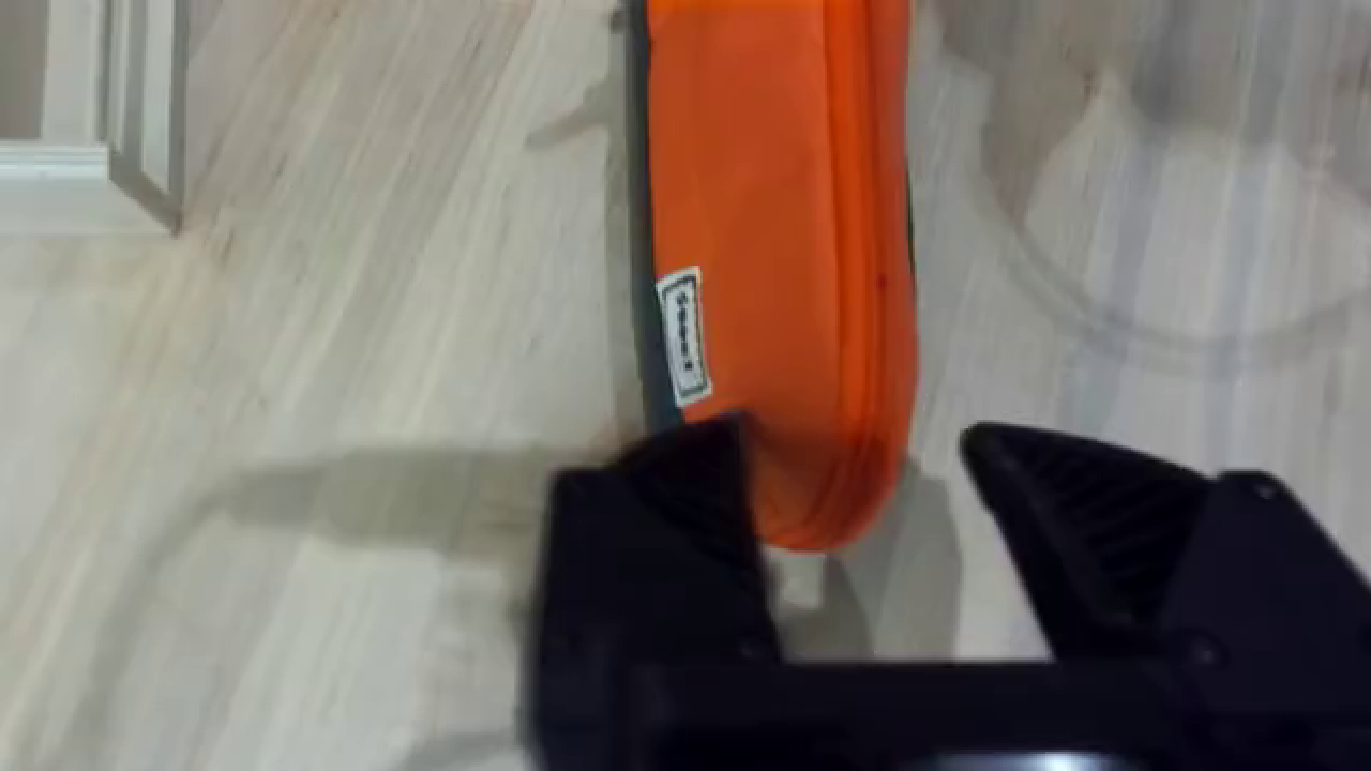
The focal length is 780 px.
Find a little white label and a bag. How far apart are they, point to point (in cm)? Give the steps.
Little white label: at (678, 288), depth ≈ 23.1 cm
Bag: at (767, 76), depth ≈ 21.0 cm
Offset in the image plane ≈ 5.9 cm
Depth offset = 23.1 − 21.0 = 2.1 cm
Straight-line distance = √(offset in the image plane² + depth offset²) = √(5.9² + 2.1²) = 6.3 cm
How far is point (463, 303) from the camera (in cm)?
25.7
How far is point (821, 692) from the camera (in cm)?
9.2
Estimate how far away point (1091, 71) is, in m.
0.32
